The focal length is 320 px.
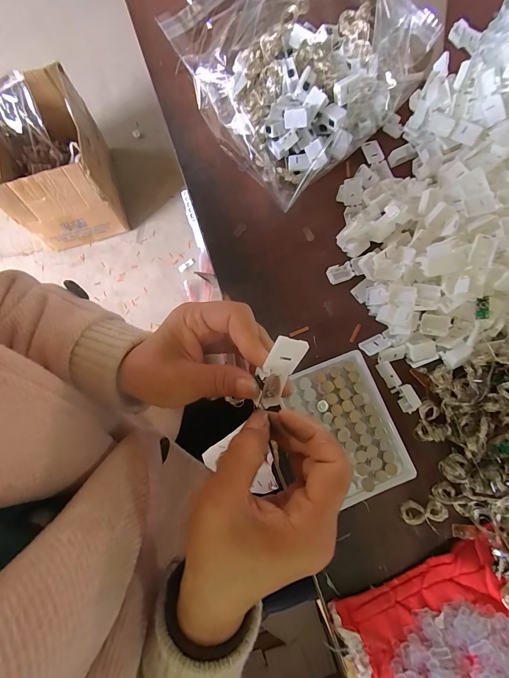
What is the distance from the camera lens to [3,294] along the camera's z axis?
28.6 cm

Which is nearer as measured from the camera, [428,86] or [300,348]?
[300,348]

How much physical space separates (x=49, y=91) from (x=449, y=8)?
103.3 centimetres

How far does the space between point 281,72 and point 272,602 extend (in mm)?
654

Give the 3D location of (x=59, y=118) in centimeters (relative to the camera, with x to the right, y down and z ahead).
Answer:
(-61.3, -69.4, 100.9)

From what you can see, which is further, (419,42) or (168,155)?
(168,155)

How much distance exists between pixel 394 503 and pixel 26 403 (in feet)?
1.060

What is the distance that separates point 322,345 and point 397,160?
0.244 metres

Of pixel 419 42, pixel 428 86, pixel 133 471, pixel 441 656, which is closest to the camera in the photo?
pixel 133 471

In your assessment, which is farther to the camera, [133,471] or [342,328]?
[342,328]

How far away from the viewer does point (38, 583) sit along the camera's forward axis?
0.151 meters

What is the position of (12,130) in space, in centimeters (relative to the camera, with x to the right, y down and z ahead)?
(-72.3, -62.3, 95.8)

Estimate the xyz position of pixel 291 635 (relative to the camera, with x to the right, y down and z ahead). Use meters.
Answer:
(0.093, 0.754, 0.816)

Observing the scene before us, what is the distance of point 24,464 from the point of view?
188 mm

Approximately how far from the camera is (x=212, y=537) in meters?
0.168

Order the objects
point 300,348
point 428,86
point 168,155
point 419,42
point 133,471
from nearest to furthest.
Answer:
point 300,348
point 133,471
point 419,42
point 428,86
point 168,155

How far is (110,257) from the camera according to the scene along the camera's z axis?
3.735ft

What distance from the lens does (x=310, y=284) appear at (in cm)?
35.6

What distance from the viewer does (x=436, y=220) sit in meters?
0.318

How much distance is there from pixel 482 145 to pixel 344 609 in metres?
0.474

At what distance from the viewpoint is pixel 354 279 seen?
14.01 inches

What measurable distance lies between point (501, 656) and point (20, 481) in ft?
1.342

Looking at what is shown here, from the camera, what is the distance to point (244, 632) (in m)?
0.195
